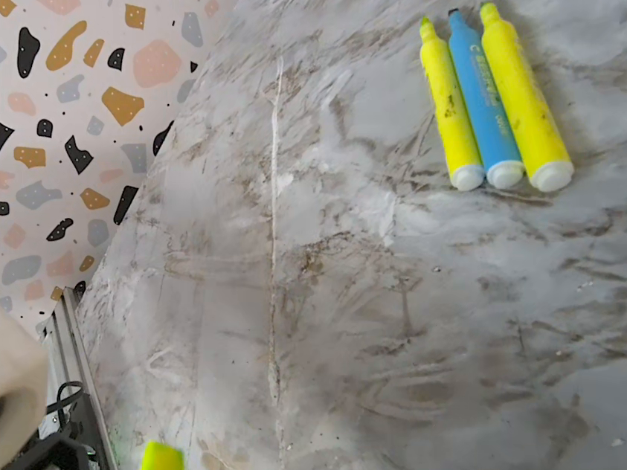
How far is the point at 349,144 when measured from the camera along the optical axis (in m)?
0.375

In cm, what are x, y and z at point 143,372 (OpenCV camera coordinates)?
(-15.8, 12.1, 44.2)

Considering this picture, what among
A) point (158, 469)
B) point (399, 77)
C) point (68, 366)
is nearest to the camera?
point (158, 469)

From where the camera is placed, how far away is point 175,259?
18.82 inches

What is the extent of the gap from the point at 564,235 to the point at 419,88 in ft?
0.434

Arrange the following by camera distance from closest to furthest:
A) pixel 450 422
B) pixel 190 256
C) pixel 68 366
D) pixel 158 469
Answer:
pixel 158 469 → pixel 450 422 → pixel 190 256 → pixel 68 366

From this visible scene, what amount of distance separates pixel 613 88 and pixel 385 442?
7.09 inches

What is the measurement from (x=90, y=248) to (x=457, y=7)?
20.26 inches

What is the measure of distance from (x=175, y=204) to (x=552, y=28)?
1.108 feet

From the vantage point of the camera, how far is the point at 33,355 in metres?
0.075

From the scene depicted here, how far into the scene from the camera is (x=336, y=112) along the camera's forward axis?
0.398 meters

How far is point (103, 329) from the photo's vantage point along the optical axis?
534 millimetres

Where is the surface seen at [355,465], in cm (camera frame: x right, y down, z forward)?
(2.0, 11.5, 27.4)

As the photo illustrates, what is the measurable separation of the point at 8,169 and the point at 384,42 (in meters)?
0.460

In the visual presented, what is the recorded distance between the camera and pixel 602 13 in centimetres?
29.6

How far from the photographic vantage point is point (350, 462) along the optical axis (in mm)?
276

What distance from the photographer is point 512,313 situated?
10.26 inches

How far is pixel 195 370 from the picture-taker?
39.0cm

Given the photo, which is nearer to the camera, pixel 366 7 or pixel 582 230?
pixel 582 230

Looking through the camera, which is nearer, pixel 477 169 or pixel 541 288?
pixel 541 288

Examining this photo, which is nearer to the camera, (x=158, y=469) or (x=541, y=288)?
(x=158, y=469)

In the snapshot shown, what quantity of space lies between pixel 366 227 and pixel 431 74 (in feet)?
0.288

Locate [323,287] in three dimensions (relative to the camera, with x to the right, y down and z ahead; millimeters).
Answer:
(3, 33, 338)
